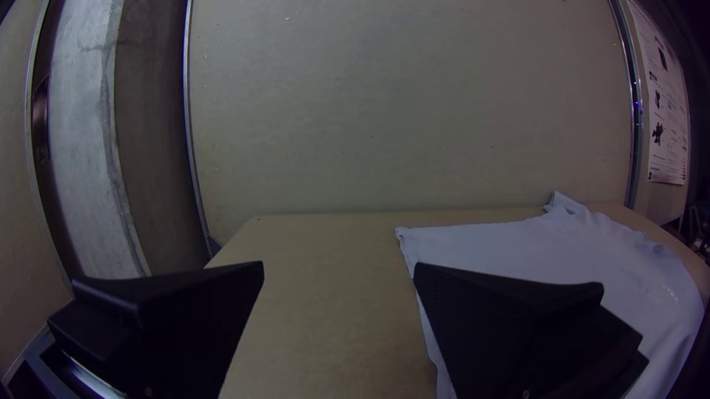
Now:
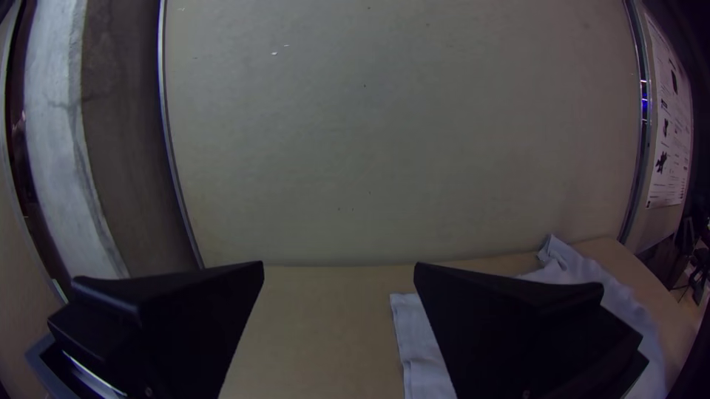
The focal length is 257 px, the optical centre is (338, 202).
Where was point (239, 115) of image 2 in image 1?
[254, 69]
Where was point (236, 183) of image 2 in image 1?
[246, 131]
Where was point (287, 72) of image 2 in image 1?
[298, 32]
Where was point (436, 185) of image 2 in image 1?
[434, 131]
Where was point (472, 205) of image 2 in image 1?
[471, 153]
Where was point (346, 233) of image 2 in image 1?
[349, 178]
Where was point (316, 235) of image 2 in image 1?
[320, 181]
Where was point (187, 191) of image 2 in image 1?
[198, 142]
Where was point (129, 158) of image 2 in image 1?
[149, 103]
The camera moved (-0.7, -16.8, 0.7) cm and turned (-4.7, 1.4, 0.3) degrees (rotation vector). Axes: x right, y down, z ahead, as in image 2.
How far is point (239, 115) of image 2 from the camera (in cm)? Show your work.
Match in image 1: (254, 69)
Lens distortion: too large to triangulate
Depth ≈ 46.4 cm
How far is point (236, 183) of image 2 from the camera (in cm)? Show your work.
Match in image 1: (246, 131)
Lens distortion: too large to triangulate
Depth ≈ 52.3 cm
